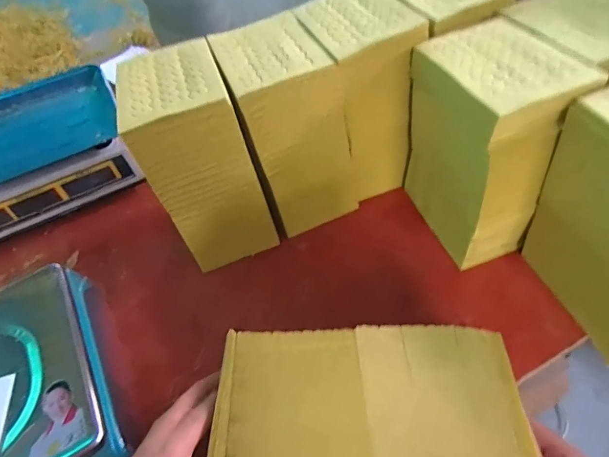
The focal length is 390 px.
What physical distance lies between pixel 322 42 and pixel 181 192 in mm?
246

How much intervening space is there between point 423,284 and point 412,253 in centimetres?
4.7

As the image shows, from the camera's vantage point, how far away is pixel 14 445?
35.3 cm

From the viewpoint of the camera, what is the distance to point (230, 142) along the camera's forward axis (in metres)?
0.453

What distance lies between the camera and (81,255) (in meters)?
0.615

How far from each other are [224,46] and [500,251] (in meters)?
0.448

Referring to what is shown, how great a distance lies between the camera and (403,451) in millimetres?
296

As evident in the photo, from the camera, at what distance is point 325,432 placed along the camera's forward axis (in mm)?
317

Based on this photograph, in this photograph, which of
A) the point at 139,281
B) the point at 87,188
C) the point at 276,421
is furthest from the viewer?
the point at 87,188

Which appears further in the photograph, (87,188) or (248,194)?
(87,188)

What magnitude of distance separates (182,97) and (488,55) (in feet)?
1.096

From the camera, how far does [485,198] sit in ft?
1.357

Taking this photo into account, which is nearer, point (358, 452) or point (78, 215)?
point (358, 452)

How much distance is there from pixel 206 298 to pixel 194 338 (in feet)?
0.186

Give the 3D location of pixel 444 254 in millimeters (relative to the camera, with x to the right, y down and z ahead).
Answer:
(192, 35, 522)

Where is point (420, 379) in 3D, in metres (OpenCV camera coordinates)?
(0.099, 0.129, 0.323)

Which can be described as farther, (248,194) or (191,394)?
(248,194)

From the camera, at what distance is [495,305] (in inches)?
18.37

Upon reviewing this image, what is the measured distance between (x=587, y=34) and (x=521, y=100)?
134 mm

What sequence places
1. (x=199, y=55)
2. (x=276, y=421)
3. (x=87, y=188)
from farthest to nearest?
(x=87, y=188) > (x=199, y=55) > (x=276, y=421)

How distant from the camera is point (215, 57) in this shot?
486mm

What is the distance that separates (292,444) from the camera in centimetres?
31.6

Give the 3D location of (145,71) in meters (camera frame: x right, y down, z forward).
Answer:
(-0.192, -0.190, 0.480)
